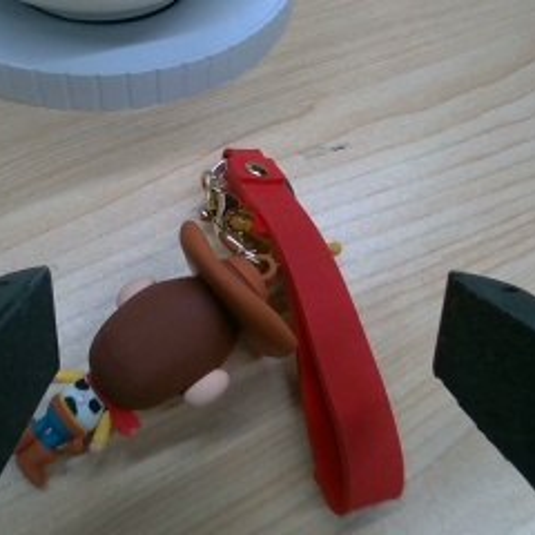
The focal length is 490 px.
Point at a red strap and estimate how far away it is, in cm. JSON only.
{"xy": [348, 417], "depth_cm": 10.4}
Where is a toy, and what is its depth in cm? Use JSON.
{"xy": [166, 339], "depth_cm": 10.7}
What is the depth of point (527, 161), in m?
0.176
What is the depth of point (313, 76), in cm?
18.9
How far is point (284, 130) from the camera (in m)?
0.174
